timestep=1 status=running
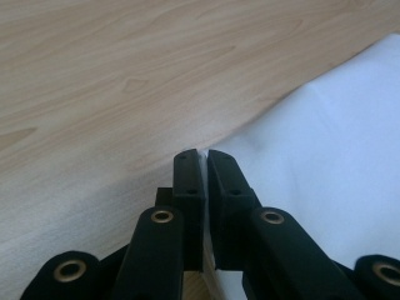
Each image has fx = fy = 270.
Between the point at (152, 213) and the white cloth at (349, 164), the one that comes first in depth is the point at (152, 213).
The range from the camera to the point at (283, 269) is 5.4cm.
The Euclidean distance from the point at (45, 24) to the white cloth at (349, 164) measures 25.5cm.
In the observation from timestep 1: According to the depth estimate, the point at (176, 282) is 5.0cm from the camera.
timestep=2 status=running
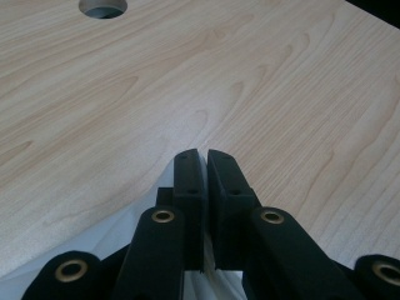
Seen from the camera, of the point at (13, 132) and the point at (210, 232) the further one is the point at (13, 132).
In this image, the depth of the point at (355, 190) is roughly 20.6cm.
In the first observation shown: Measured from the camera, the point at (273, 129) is 19.3cm away.
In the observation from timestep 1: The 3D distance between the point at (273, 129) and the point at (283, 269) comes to 14.9cm.
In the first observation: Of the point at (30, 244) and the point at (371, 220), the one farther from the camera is the point at (371, 220).
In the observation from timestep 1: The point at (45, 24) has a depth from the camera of 20.9cm.
